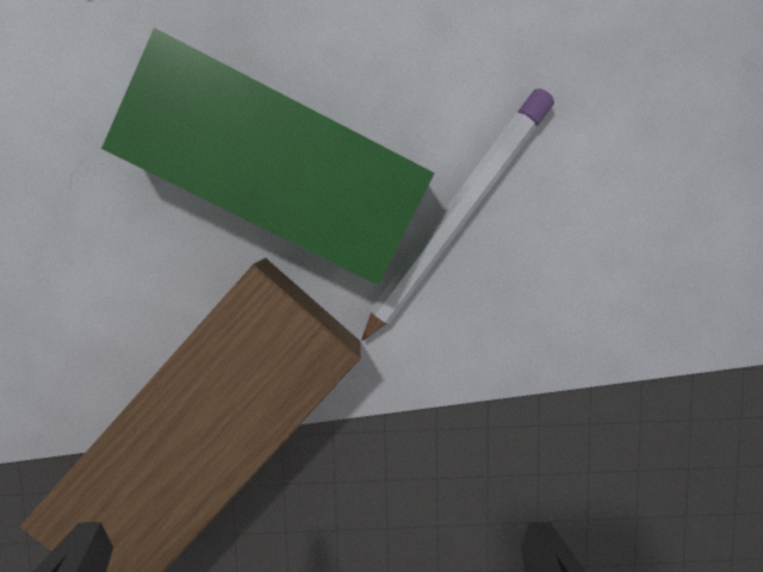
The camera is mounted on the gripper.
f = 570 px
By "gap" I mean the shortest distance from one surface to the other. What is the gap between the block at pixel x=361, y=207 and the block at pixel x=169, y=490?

0.5 inches

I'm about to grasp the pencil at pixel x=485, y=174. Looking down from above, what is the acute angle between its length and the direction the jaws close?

54 deg

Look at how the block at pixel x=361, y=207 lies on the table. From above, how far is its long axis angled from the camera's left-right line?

27 deg

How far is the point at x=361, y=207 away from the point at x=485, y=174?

2.0 inches

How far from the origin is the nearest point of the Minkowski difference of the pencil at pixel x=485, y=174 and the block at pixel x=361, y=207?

0.2 inches

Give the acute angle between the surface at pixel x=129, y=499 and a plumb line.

90 deg

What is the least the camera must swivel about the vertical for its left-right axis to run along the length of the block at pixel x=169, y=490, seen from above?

48 deg

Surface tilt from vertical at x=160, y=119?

90 deg

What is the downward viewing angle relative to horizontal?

82 deg

